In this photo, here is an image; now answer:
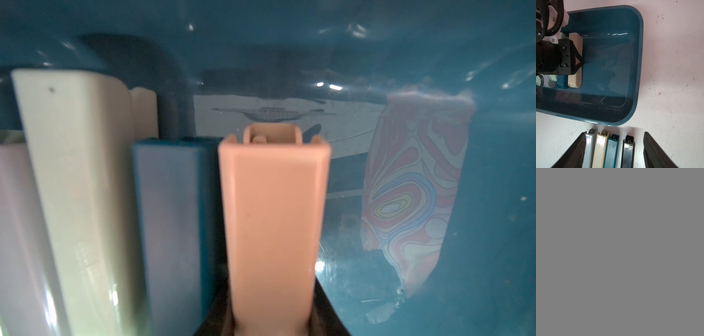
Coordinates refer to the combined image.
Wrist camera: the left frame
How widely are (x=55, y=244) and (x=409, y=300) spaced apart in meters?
0.173

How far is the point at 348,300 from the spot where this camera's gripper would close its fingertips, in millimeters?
56

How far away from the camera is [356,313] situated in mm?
113

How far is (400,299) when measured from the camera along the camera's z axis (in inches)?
4.34

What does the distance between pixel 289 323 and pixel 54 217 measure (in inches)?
3.54

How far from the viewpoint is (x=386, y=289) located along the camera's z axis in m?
0.109

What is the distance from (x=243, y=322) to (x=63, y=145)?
82 mm

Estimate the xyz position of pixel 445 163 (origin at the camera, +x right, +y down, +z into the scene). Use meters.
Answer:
(0.088, -0.001, 0.092)

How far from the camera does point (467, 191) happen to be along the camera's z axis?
0.096 metres

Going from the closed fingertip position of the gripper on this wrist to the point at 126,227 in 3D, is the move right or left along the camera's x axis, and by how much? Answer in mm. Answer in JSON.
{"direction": "left", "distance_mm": 53}

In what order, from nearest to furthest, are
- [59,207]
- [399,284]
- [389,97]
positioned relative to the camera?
[59,207] → [389,97] → [399,284]

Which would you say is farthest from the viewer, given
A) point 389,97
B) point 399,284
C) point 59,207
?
point 399,284

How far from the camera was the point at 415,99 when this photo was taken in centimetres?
8.6

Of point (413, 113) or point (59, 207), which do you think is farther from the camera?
point (413, 113)

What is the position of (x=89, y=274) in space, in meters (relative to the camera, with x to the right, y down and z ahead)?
(-0.066, 0.038, 0.069)

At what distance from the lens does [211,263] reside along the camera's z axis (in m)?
0.068

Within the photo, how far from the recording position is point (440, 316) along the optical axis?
11.2 cm

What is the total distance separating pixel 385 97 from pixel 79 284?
14.5 centimetres

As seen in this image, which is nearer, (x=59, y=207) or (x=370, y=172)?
(x=59, y=207)

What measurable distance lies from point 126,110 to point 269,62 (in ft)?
0.189

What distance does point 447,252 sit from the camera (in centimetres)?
10.3

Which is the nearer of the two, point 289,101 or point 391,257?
point 289,101

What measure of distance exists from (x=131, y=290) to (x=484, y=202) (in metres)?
0.170

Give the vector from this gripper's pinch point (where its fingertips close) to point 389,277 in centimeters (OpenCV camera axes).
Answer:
(7.0, 1.0, 1.3)

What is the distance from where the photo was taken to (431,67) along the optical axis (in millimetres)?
80

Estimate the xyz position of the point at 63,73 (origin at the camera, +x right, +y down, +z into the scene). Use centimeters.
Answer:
(-6.2, -2.6, 5.6)

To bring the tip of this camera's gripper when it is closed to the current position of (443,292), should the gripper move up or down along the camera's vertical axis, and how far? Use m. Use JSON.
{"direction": "down", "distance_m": 0.019}
